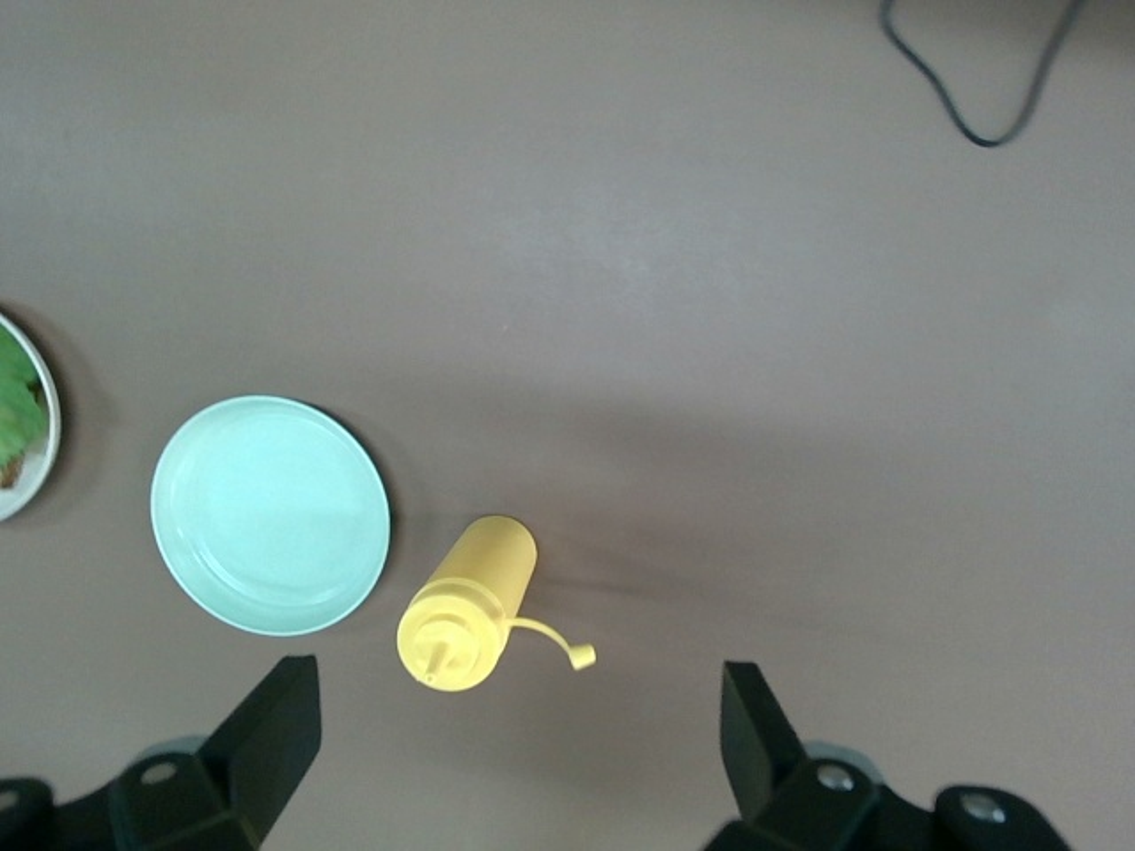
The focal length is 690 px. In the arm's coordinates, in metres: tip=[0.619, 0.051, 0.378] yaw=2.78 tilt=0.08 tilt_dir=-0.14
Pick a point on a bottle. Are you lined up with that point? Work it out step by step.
Bottle: at (454, 628)
Where the gripper would land: (592, 439)
Error right in the image ~ -0.072 m
Error up in the image ~ -0.084 m
Image right, in the arm's axes = (cos(yaw), sin(yaw)) = (cos(2.78), sin(2.78)) = (-0.935, 0.354)
Image up, in the arm's axes = (-sin(yaw), cos(yaw)) = (-0.354, -0.935)
Move = error right * image right + error up * image up = -0.072 * (-0.935, 0.354) + (-0.084) * (-0.354, -0.935) = (0.097, 0.053) m
Target = tip + move = (0.619, 0.051) + (0.097, 0.053) = (0.716, 0.104) m
Length of the move = sqrt(0.097**2 + 0.053**2) = 0.111 m
Lined up (within 0.02 m)? 0.111 >= 0.02, so no
